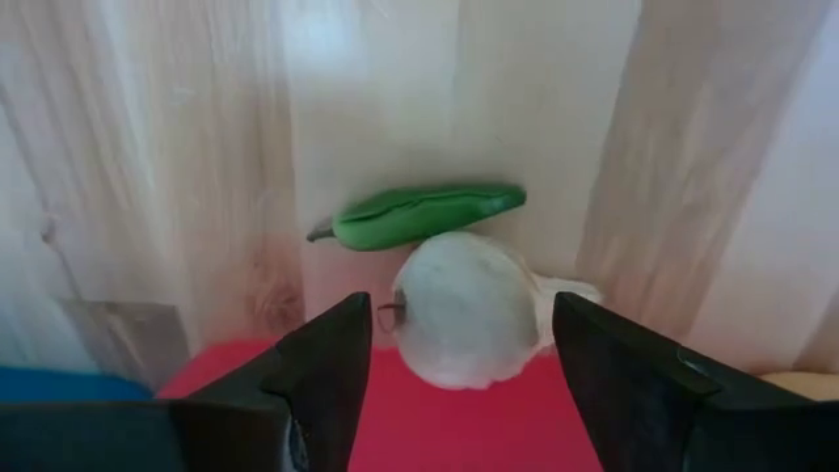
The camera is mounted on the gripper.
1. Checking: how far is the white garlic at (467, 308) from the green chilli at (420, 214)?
2.8 cm
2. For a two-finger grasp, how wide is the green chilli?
1.5 cm
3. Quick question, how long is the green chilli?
6.5 cm
